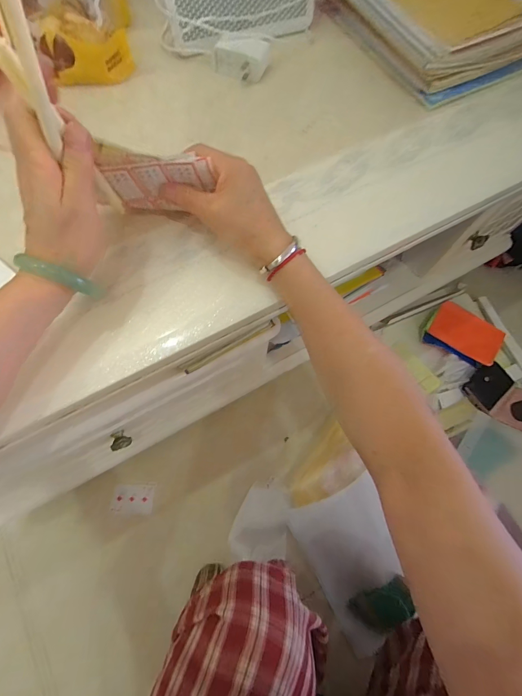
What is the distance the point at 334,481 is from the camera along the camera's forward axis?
23.84 inches

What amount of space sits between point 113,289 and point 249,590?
0.317 m

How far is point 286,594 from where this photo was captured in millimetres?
304

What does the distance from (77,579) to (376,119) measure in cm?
91.5

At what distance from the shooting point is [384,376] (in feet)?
0.820

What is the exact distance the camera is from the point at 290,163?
0.381 meters

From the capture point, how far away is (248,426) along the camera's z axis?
0.702m

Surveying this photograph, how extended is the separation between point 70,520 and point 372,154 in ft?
2.673

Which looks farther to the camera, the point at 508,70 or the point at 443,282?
the point at 443,282

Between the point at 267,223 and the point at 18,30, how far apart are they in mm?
187

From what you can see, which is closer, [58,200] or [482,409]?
[58,200]

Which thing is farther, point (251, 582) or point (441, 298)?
point (441, 298)

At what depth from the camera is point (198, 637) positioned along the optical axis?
292 millimetres

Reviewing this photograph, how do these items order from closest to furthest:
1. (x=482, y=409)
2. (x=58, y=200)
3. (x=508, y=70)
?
(x=58, y=200) → (x=508, y=70) → (x=482, y=409)

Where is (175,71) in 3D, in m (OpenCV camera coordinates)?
(-0.115, -0.370, 0.428)

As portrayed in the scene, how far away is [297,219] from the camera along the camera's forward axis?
357mm

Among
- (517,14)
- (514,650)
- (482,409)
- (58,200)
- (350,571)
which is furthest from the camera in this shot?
(482,409)

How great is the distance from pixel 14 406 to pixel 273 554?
1.824ft

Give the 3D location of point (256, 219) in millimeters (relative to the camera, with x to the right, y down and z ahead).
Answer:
(-4, -110, 274)

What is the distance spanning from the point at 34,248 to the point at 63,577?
2.220 ft

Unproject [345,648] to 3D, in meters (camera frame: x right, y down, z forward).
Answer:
(0.156, 0.552, 0.587)

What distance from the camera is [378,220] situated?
0.359m

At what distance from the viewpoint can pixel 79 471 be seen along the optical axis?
556 millimetres
